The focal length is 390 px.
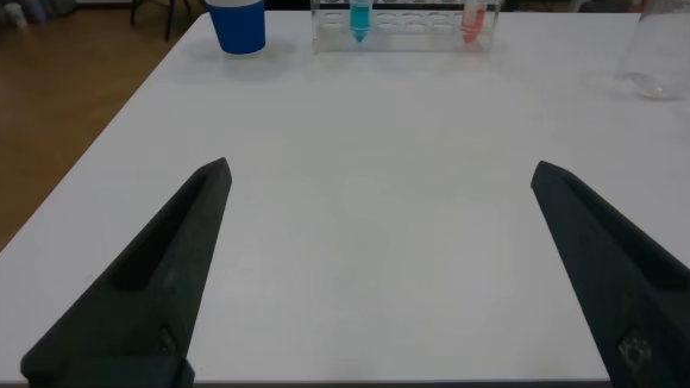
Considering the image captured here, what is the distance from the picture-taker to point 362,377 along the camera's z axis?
21.1 centimetres

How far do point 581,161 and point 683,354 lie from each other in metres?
0.317

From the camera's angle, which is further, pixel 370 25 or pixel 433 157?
pixel 370 25

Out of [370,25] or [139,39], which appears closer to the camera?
[370,25]

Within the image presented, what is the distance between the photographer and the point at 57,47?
7.345ft

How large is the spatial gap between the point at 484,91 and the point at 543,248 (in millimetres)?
229

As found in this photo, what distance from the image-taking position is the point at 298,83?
449mm

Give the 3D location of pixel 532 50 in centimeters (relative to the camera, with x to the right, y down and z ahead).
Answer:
(25.7, -19.6, 51.6)

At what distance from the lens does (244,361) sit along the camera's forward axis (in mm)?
218

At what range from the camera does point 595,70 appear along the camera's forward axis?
1.559 feet

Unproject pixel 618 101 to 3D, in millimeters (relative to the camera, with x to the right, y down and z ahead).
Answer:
(307, -104, 422)

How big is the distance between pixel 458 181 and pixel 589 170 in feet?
0.400

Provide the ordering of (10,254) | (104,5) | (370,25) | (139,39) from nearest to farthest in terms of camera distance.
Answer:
(10,254)
(370,25)
(139,39)
(104,5)

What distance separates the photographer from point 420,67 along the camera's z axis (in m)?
0.480

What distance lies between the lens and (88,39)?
2307 millimetres

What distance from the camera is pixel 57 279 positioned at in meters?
0.258

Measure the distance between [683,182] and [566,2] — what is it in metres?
3.213

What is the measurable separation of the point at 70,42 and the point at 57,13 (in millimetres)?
517

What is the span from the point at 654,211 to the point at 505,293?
162mm

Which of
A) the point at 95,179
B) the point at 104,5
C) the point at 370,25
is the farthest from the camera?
the point at 104,5

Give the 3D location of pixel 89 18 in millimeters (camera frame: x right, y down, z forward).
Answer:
(-1719, -1183, 2575)

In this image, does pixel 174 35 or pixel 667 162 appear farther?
pixel 174 35

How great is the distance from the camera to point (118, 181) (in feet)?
1.078
